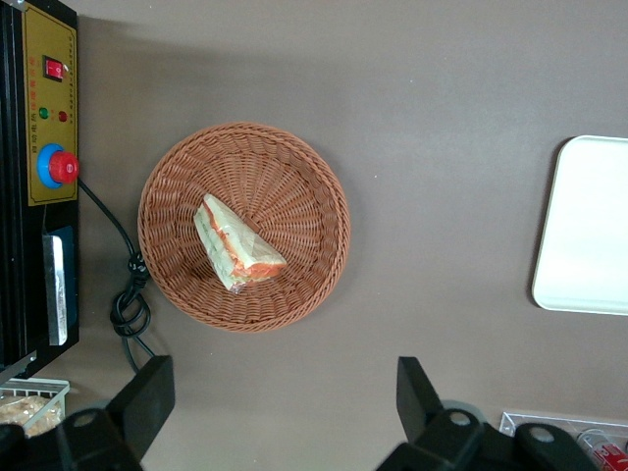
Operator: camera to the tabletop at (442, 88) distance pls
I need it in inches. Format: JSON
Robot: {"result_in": 21.2}
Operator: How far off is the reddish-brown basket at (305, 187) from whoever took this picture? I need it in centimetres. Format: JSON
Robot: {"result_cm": 55.3}
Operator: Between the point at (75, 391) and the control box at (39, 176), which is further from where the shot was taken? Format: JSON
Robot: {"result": "point at (75, 391)"}
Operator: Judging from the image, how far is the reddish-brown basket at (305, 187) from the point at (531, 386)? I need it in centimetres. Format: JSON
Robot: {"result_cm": 49.5}
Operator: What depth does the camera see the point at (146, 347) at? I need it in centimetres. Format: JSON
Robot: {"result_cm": 60.9}
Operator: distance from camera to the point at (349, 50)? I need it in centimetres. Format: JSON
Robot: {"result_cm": 53.0}
